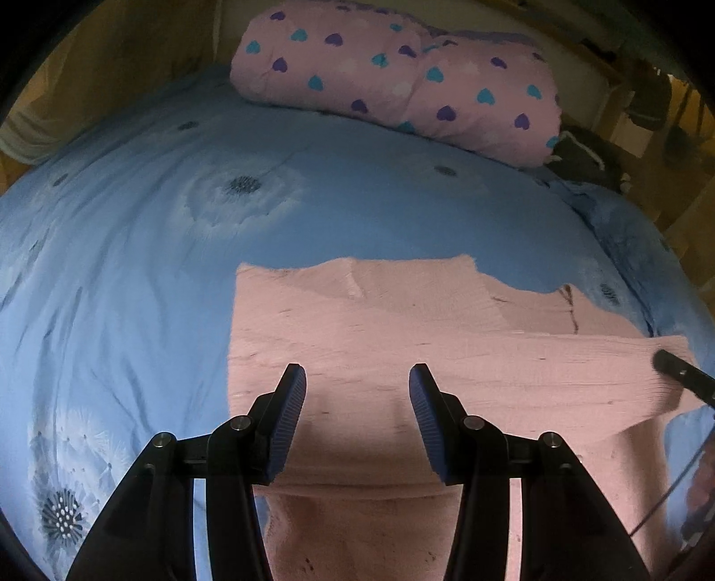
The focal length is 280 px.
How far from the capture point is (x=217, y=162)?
0.337 m

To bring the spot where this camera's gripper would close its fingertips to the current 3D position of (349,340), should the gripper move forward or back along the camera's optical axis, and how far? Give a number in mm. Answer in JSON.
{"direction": "forward", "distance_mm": 39}

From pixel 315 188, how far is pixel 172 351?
249mm

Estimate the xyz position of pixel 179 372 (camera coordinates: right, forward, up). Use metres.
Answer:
(-0.121, 0.154, -0.050)

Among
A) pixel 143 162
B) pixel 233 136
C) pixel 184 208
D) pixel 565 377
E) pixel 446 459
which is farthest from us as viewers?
pixel 233 136

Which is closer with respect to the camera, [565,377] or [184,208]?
[565,377]

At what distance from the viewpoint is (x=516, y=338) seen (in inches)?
7.55

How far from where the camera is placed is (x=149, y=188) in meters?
0.276

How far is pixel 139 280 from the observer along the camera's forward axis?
0.625 feet

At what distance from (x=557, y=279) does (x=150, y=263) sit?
0.484 metres

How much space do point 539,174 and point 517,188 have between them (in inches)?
10.34

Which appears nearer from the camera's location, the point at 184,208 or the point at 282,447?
the point at 282,447

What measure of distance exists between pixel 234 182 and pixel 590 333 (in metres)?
0.479

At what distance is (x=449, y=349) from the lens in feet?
0.589

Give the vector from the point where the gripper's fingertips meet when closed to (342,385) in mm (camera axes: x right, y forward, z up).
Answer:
(-8, 21, -14)

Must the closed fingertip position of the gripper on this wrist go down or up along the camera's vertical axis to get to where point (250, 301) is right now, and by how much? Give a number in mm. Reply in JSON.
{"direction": "up", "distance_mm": 34}

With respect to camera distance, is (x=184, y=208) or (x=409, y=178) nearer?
(x=184, y=208)

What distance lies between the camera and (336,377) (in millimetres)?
155

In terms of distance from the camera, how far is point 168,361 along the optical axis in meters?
0.157

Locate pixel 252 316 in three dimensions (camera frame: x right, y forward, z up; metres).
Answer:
(-0.072, 0.181, -0.012)

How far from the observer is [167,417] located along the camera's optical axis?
0.133m

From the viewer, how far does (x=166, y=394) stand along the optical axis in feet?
0.466

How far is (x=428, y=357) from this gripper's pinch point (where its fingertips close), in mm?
64

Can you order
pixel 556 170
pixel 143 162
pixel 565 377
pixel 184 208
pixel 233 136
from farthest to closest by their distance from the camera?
pixel 556 170 → pixel 233 136 → pixel 143 162 → pixel 184 208 → pixel 565 377

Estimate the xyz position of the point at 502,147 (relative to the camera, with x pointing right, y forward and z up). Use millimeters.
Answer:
(346, 511, 360)

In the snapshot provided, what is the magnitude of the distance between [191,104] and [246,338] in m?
0.858

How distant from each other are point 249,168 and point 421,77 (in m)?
0.421
